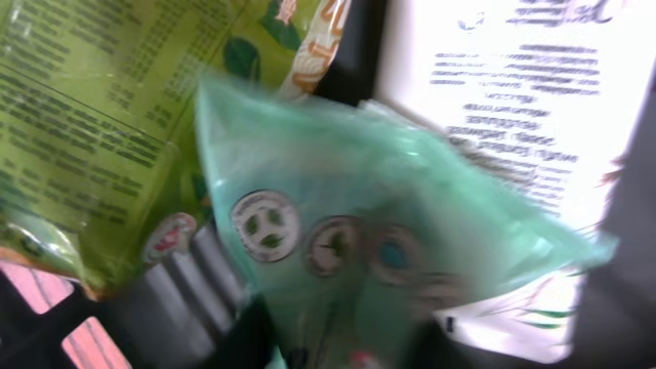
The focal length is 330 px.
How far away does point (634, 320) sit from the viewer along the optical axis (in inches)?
4.70

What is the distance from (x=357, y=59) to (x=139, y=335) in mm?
125

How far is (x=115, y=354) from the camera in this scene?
115 millimetres

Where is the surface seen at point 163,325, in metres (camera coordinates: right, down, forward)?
(-0.063, 0.053, 0.125)

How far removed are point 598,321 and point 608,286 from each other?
0.014m

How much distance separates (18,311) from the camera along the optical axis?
0.094 meters

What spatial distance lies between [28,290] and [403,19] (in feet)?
0.453

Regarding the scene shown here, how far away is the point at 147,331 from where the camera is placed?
12.3 centimetres

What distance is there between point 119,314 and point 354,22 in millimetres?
129

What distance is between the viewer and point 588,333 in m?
0.121

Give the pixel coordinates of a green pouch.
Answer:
(358,236)

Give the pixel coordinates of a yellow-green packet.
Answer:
(92, 122)

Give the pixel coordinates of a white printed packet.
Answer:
(533,103)

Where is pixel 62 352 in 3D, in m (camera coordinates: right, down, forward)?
(-0.082, 0.051, 0.101)

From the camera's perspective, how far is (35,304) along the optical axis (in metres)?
0.098

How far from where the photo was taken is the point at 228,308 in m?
0.128

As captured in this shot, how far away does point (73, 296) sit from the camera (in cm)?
10.8
